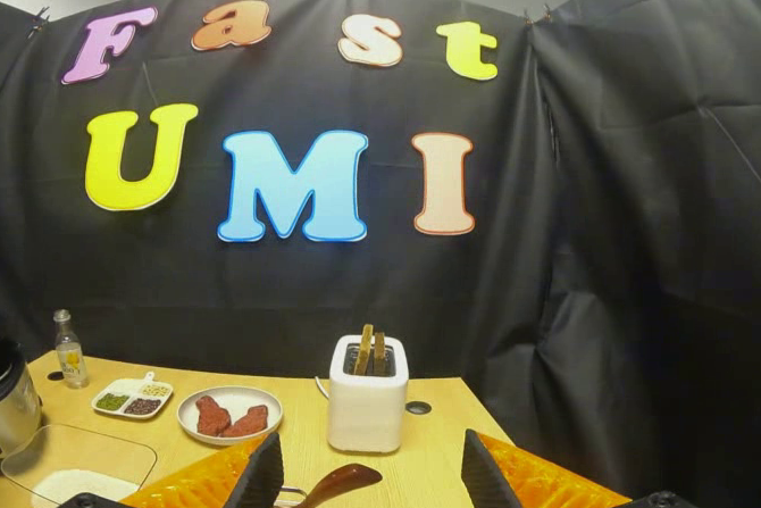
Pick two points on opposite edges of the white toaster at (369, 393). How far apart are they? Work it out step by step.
True span ≈ 11.3 cm
Opposite edges: (328, 393), (406, 393)
Span in pixels = 406 − 328 = 78 px
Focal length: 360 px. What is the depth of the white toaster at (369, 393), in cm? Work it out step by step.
Depth = focal length × true span / span in pixels = 360 × 11.3 / 78 = 52.2 cm
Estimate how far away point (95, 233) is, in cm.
73.2
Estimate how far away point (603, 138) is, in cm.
66.1
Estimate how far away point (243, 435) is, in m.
0.54
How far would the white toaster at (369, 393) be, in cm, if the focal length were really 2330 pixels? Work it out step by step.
Depth = focal length × true span / span in pixels = 2330 × 11.3 / 78 = 337.6 cm
